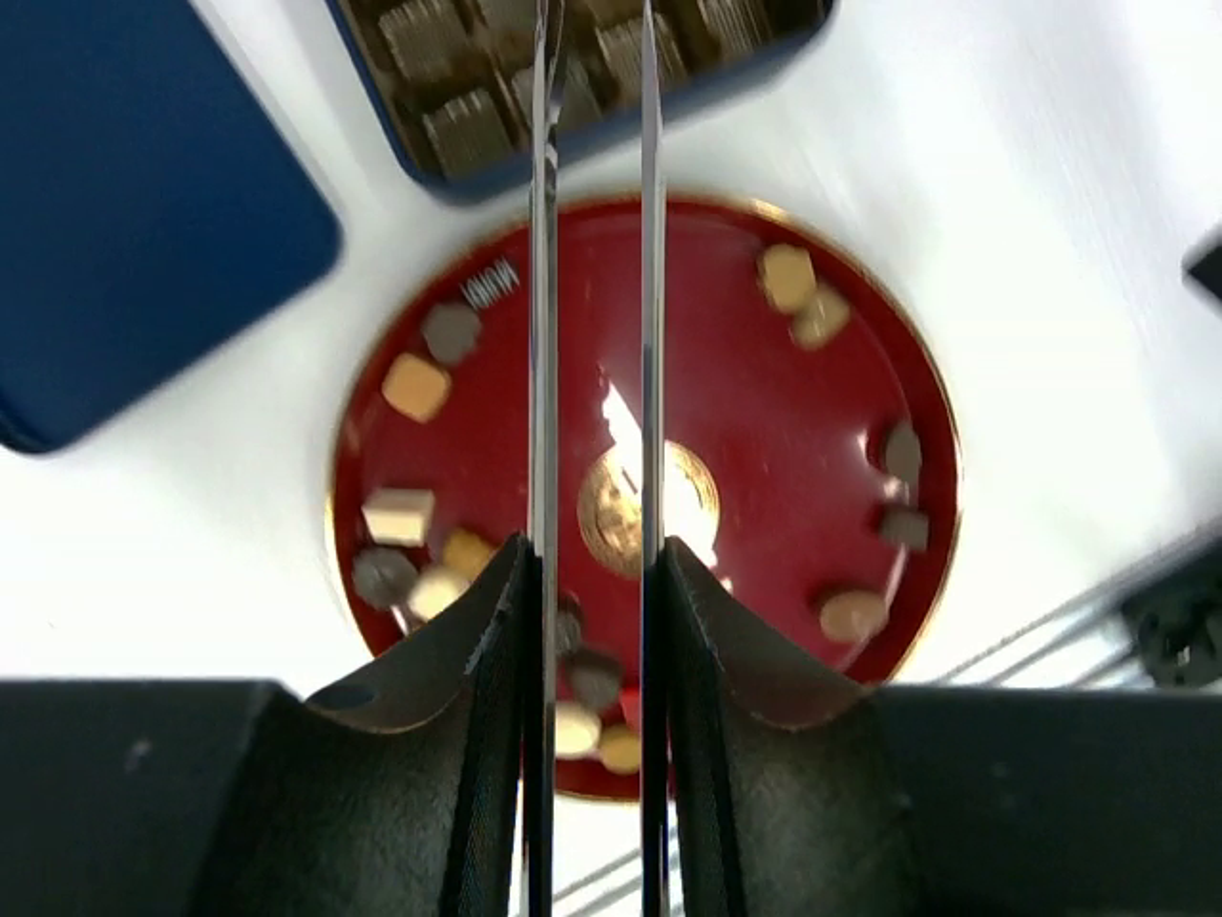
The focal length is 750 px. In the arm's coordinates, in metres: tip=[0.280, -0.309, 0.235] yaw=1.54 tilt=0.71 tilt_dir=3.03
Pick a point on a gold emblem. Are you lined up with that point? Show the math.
Gold emblem: at (608, 501)
Where the gripper would land, going straight down: (568, 424)
Offset right in the picture ≈ 0.020 m
Offset up in the picture ≈ -0.038 m
Picture right, in the arm's axes = (cos(yaw), sin(yaw)) = (cos(1.54), sin(1.54)) = (0.031, 1.000)
Picture up, in the arm's axes = (-sin(yaw), cos(yaw)) = (-1.000, 0.031)
Move = offset right × picture right + offset up × picture up = 0.020 × (0.031, 1.000) + (-0.038) × (-1.000, 0.031) = (0.039, 0.019) m
Target = tip + move = (0.280, -0.309) + (0.039, 0.019) = (0.319, -0.290) m
Distance to move = √(0.039² + 0.019²) = 0.043 m
Lined up (within 0.02 m)? 0.043 ≥ 0.02, so no
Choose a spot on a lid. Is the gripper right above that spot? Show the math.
Lid: at (163, 218)
Where the gripper would land, going straight down: (568, 424)
Offset right in the picture ≈ -0.182 m
Offset up in the picture ≈ 0.094 m
Picture right, in the arm's axes = (cos(yaw), sin(yaw)) = (cos(1.54), sin(1.54)) = (0.031, 1.000)
Picture up, in the arm's axes = (-sin(yaw), cos(yaw)) = (-1.000, 0.031)
Move = offset right × picture right + offset up × picture up = -0.182 × (0.031, 1.000) + 0.094 × (-1.000, 0.031) = (-0.100, -0.179) m
Target = tip + move = (0.280, -0.309) + (-0.100, -0.179) = (0.180, -0.488) m
Distance to move = √((-0.100)² + (-0.179)²) = 0.205 m
Lined up (within 0.02 m)? 0.205 ≥ 0.02, so no
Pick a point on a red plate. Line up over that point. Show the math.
Red plate: at (783, 421)
Where the gripper would land, going straight down: (568, 424)
Offset right in the picture ≈ 0.107 m
Offset up in the picture ≈ 0.001 m
Picture right, in the arm's axes = (cos(yaw), sin(yaw)) = (cos(1.54), sin(1.54)) = (0.031, 1.000)
Picture up, in the arm's axes = (-sin(yaw), cos(yaw)) = (-1.000, 0.031)
Move = offset right × picture right + offset up × picture up = 0.107 × (0.031, 1.000) + 0.001 × (-1.000, 0.031) = (0.002, 0.107) m
Target = tip + move = (0.280, -0.309) + (0.002, 0.107) = (0.282, -0.202) m
Distance to move = √(0.002² + 0.107²) = 0.107 m
Already lined up (within 0.02 m)? 0.107 ≥ 0.02, so no
